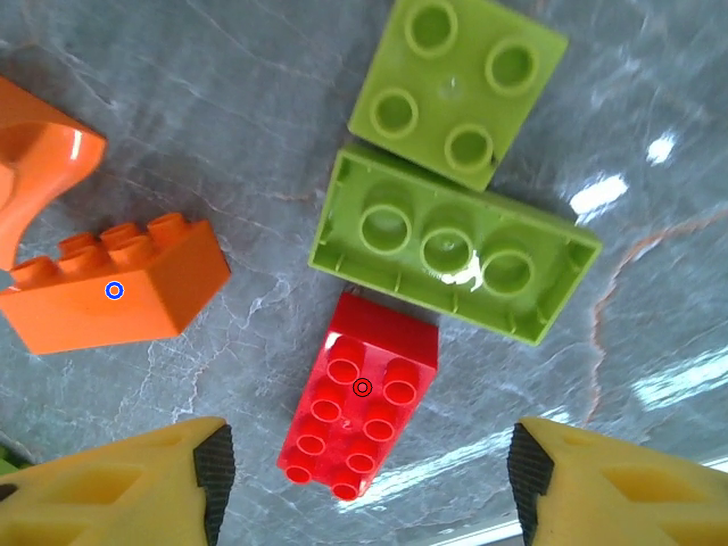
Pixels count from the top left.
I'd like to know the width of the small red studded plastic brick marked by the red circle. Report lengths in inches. Maybe 1.2 in.
